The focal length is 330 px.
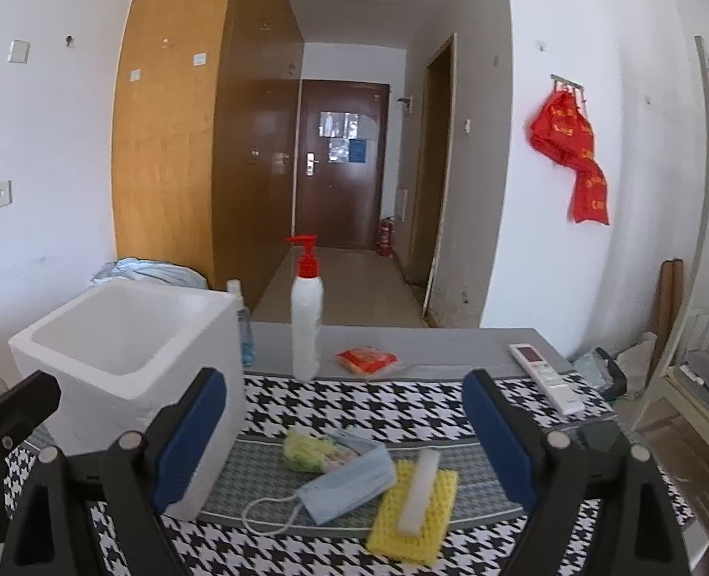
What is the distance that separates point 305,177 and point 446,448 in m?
3.71

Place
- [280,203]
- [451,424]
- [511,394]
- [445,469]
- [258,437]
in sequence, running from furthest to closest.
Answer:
[280,203]
[511,394]
[451,424]
[258,437]
[445,469]

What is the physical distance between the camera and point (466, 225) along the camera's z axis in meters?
1.68

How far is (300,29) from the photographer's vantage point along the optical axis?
8.752 ft

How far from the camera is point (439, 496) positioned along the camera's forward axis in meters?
0.26

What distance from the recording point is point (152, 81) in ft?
3.56

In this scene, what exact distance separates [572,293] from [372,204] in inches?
108.64

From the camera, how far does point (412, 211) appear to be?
9.645 ft

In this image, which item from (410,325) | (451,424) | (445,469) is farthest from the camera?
(410,325)

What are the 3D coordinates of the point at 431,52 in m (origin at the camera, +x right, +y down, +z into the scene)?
(0.664, -1.950, 2.176)

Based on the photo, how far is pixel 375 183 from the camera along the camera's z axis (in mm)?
3731

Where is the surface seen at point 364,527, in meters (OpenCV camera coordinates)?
(0.011, 0.217, 0.240)

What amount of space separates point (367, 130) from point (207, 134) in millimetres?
2680

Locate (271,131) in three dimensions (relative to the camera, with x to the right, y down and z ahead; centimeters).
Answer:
(-63.8, -121.7, 230.4)

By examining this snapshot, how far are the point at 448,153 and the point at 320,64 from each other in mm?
2348

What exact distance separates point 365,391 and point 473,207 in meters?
1.41

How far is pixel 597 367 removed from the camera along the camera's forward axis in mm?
1335

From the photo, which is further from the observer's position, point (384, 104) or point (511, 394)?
point (384, 104)

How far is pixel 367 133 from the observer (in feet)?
11.53

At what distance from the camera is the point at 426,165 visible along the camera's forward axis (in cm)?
260.9

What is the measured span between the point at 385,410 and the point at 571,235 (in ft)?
4.63

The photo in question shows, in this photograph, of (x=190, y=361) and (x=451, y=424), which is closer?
(x=190, y=361)

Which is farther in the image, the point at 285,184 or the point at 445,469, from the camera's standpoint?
the point at 285,184
